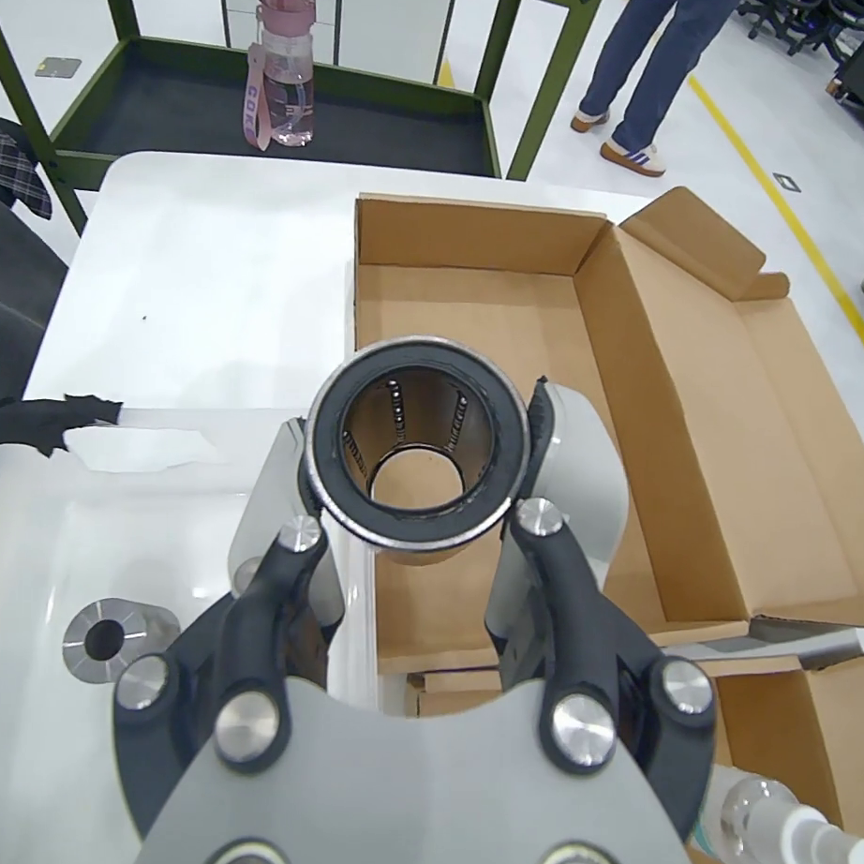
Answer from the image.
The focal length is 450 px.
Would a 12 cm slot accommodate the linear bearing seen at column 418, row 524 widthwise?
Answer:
yes
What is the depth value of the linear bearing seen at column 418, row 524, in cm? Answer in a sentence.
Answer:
The camera is 10.1 cm from the linear bearing seen at column 418, row 524.
